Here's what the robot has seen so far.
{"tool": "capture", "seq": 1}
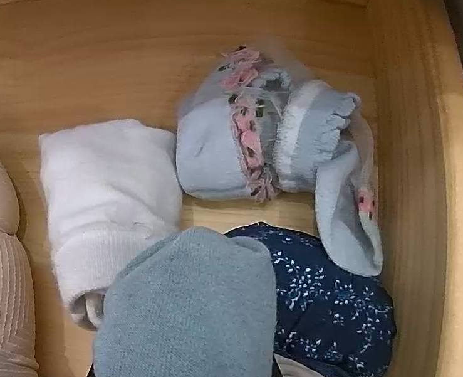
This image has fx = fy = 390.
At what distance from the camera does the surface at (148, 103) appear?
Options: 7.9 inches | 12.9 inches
7.9 inches
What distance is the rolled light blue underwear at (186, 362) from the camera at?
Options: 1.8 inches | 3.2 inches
3.2 inches
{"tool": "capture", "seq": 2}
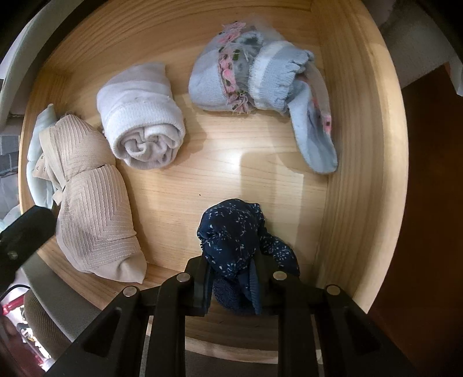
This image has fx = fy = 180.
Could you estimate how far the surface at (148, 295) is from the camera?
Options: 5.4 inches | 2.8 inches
2.8 inches
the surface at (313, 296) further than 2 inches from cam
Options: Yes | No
Yes
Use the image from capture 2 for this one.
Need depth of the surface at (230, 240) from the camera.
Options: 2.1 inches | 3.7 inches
3.7 inches
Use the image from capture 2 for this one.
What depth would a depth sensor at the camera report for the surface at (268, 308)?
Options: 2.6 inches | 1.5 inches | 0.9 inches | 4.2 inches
2.6 inches
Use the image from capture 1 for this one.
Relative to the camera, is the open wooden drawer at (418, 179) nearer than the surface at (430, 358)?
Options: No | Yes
No
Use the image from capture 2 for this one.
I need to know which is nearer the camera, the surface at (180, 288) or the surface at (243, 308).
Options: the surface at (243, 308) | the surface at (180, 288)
the surface at (180, 288)
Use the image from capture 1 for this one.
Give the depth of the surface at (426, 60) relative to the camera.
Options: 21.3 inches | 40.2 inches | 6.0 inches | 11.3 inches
6.0 inches
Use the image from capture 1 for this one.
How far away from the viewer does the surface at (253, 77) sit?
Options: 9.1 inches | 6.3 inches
6.3 inches
